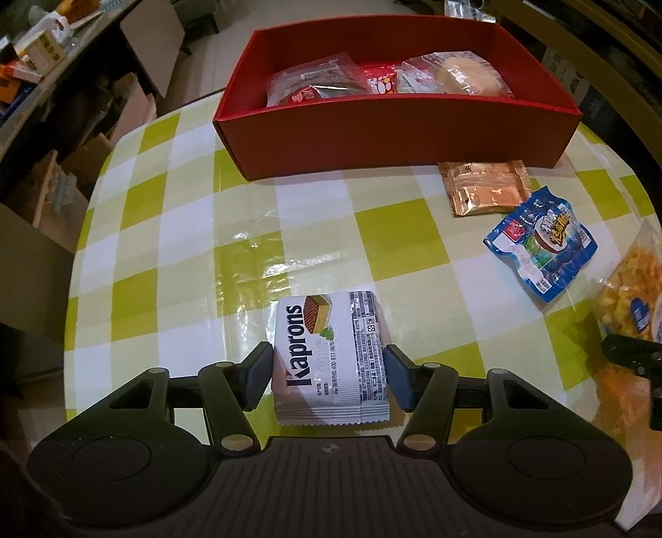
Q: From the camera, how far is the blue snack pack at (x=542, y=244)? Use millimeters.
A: It's 177 millimeters away.
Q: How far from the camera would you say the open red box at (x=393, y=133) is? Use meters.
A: Somewhere near 0.20 meters.
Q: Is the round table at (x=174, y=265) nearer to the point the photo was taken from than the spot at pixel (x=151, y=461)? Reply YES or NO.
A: NO
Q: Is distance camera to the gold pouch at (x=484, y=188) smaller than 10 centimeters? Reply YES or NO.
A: NO
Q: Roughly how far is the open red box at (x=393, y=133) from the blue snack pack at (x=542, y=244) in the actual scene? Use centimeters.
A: Somewhere around 13 centimeters.
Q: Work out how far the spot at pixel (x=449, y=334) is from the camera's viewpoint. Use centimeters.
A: Looks like 18 centimeters.
